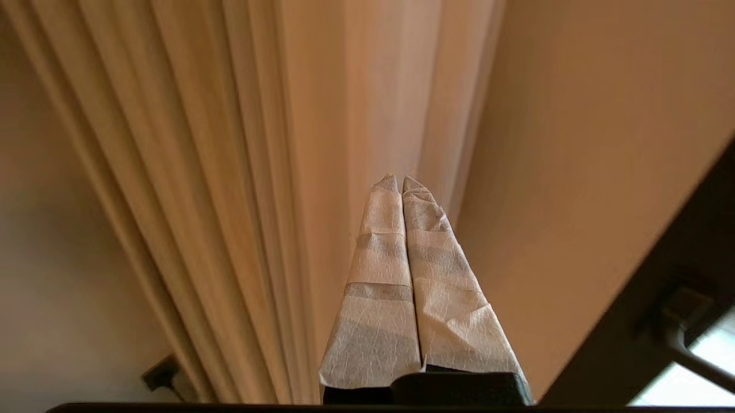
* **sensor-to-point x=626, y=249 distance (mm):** 465
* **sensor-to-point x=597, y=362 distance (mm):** 579
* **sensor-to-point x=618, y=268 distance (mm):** 482
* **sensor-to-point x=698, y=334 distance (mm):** 457
